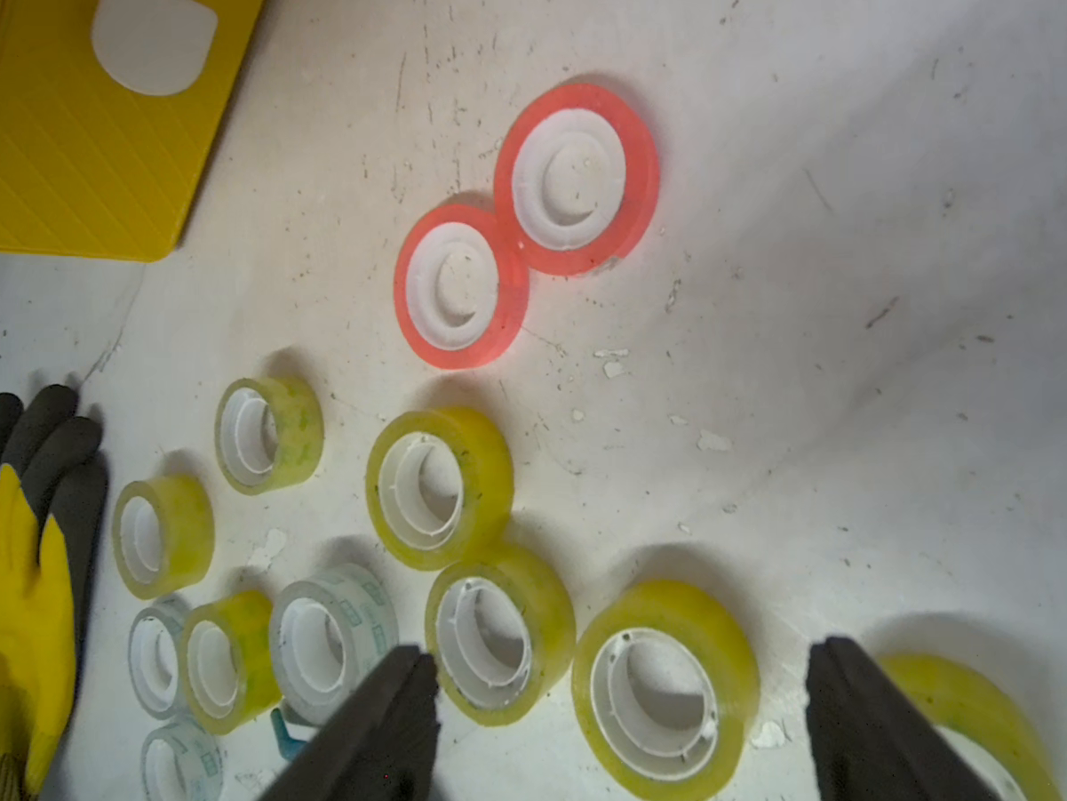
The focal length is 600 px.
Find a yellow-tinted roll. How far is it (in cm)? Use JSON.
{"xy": [670, 764], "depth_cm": 15.6}
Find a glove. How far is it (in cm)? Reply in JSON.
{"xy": [25, 506], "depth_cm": 29.6}
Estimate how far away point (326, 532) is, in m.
0.24
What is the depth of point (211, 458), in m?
0.27
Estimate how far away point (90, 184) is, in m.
0.23
